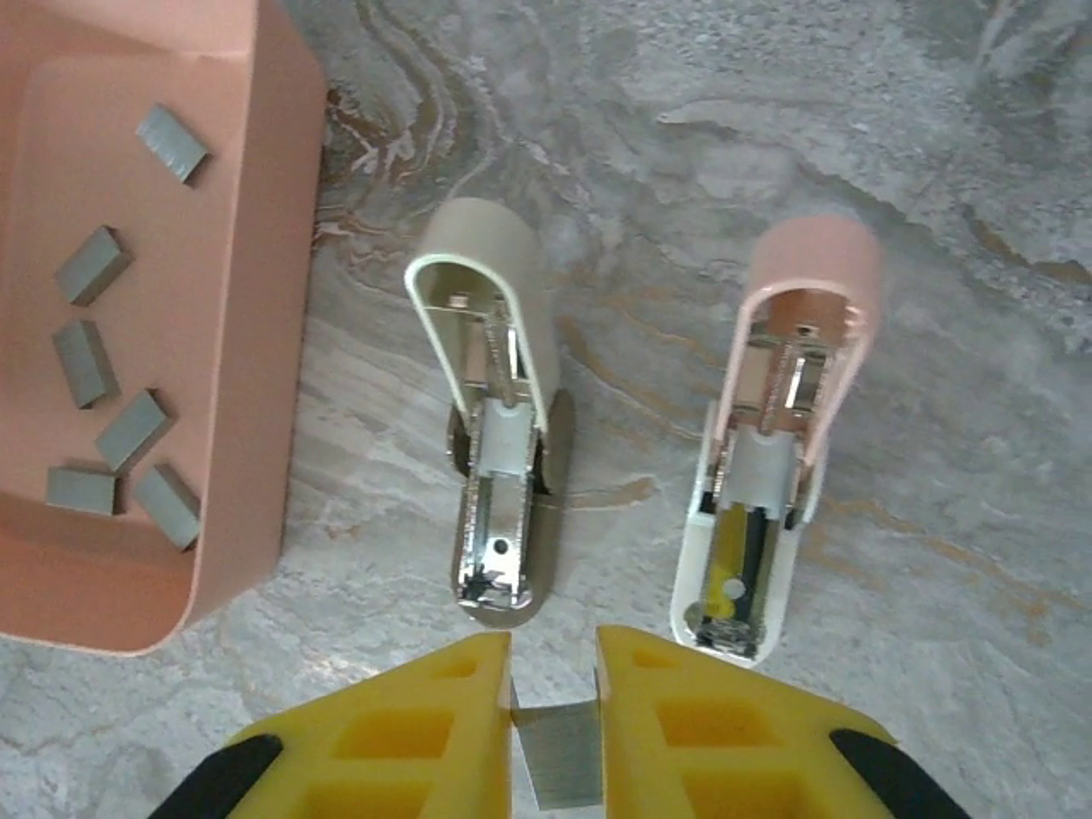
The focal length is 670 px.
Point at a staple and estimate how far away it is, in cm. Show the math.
Position in the image: (86, 362)
Endpoints: (70, 321), (98, 400)
Size in the image = sqrt((98 - 70)**2 + (400 - 321)**2) = 84 px
True size ~ 2.8 cm
Depth = focal length * true size / size in the image = 670 * 2.8 / 84 = 22.3 cm
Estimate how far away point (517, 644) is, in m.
0.185
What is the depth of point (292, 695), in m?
0.200
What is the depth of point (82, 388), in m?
0.213
